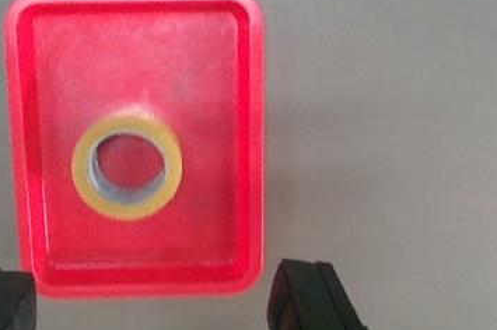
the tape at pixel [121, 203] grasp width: 0.12 meters
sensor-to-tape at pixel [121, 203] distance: 0.58 meters
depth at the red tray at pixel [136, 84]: 0.59 meters
